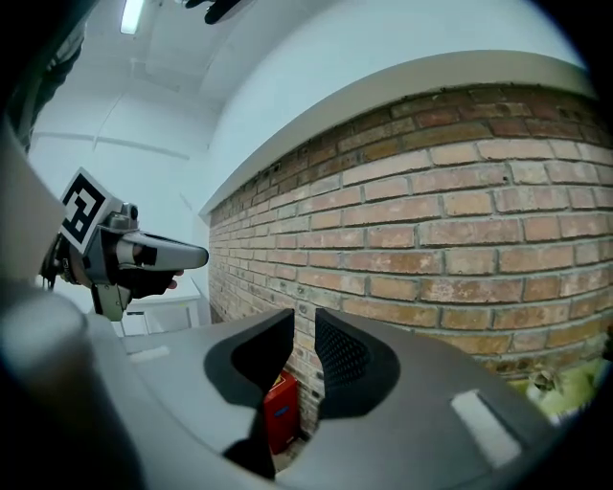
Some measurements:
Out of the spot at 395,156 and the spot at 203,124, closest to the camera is the spot at 395,156.
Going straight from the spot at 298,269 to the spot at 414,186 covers 41.9cm.
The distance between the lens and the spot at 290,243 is 52.7cm.
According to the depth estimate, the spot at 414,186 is 27.5cm from the camera.
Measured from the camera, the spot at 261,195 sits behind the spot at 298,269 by 20.3cm.
